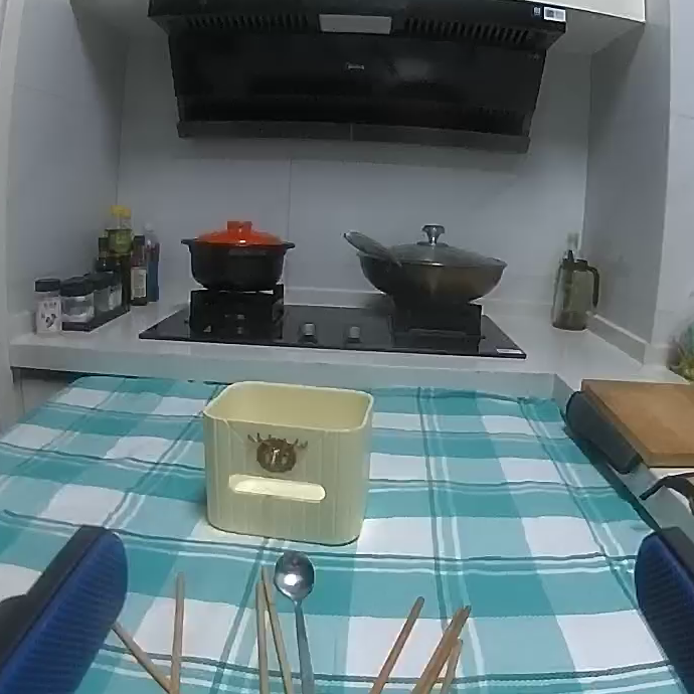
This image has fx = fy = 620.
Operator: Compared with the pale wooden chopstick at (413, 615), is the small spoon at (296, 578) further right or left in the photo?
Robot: left
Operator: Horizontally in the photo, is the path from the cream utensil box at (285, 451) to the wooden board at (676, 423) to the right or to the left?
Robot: right
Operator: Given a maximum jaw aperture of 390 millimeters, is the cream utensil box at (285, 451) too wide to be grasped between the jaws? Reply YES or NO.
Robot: NO
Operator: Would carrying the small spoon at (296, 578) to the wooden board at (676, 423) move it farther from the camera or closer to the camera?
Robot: farther
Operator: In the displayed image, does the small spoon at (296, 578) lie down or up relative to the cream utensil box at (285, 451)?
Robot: down
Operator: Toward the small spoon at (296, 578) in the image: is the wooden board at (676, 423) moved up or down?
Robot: down
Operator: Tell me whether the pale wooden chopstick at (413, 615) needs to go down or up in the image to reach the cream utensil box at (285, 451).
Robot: up
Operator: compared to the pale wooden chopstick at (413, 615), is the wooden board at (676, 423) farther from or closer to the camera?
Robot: farther
